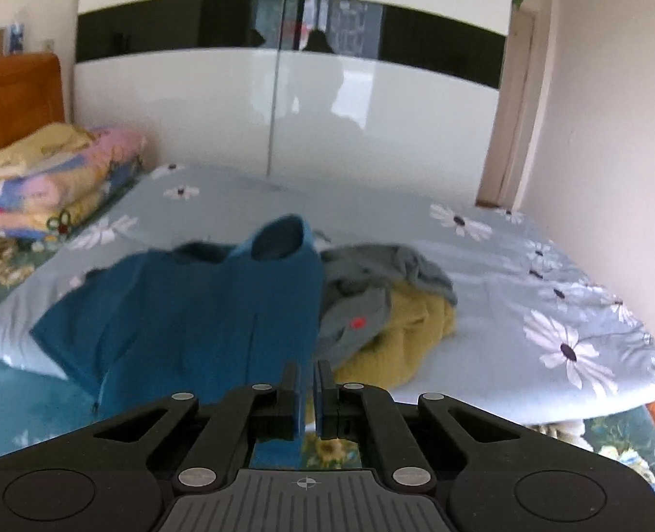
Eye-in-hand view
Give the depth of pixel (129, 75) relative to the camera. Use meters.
Pixel (129, 75) appears at a camera distance of 1.342 meters.
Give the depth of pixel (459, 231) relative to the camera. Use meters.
Pixel (459, 231) appears at a camera distance of 1.121 meters.
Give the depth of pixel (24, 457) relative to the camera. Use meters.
Pixel (24, 457) appears at a camera distance of 0.044 meters.
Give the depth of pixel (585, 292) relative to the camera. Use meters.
Pixel (585, 292) appears at a camera distance of 0.818 meters.
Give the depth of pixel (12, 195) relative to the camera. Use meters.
Pixel (12, 195) appears at a camera distance of 0.726 meters.
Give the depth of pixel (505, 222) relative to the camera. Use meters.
Pixel (505, 222) appears at a camera distance of 1.274 meters.
